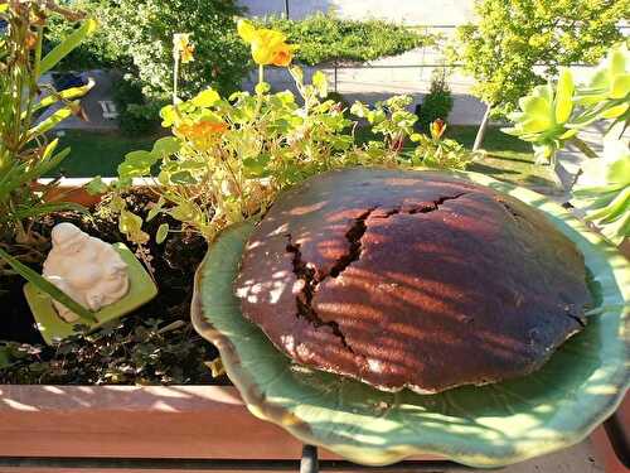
Pick the nearer of the small green ceramic dish at (105,314) and the chocolate cake.
(A) the small green ceramic dish
(B) the chocolate cake
B
Is the camera closer to the nasturtium plant at (253,144) than to the spot at pixel (523,319)?
(A) No
(B) Yes
A
Measure the straight-line distance from the spot at pixel (523,319) to the white buddha figurine at (85,270).
(A) 36 cm
(B) 78 cm
A
Tell me the distance from the viewpoint to the white buddha figurine.
(A) 139 cm
(B) 70 cm
(C) 98 cm
(D) 49 cm
B
Which is farther out, the spot at pixel (476,339) or the spot at pixel (270,42)?
(A) the spot at pixel (270,42)
(B) the spot at pixel (476,339)
A
The spot at pixel (267,346) from the nasturtium plant at (253,144), distance?
(A) 12 cm
(B) 22 cm
B
